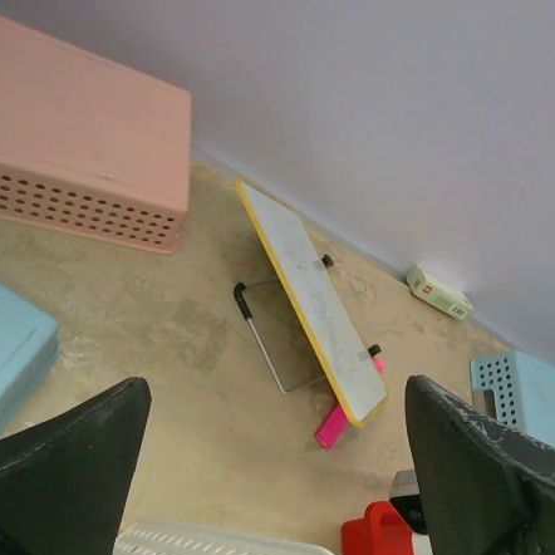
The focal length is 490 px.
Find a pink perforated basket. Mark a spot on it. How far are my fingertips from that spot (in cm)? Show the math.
Where the fingertips would meet: at (275, 388), depth ≈ 14.8 cm
Pink perforated basket: at (21, 126), depth ≈ 47.7 cm
Forward = object depth - fingertip depth = 47.7 - 14.8 = 32.9 cm
Right of the fingertips ≈ -26.9 cm
Down from the fingertips ≈ -20.2 cm
Distance = √(forward² + right² + down²) = √(32.9² + (-26.9)² + (-20.2)²) = 47.1 cm
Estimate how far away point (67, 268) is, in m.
0.53
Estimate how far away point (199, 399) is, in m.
0.55
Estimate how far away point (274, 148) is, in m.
0.71
